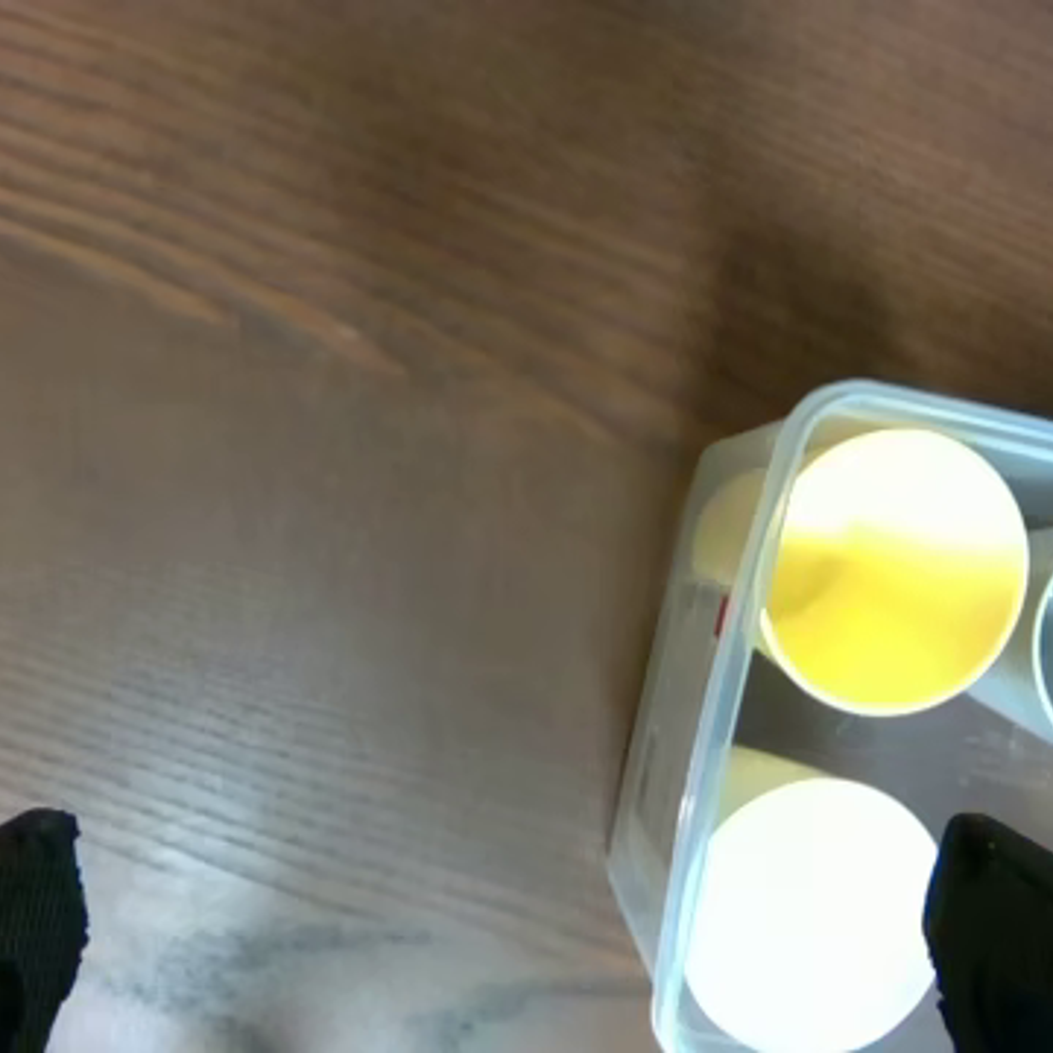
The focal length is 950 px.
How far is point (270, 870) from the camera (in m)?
0.321
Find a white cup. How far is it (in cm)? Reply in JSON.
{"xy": [808, 946], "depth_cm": 25.2}
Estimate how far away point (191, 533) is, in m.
0.313
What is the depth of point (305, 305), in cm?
31.5
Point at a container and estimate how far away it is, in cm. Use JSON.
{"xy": [957, 761], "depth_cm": 35.3}
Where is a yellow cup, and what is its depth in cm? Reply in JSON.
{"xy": [899, 571], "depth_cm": 30.0}
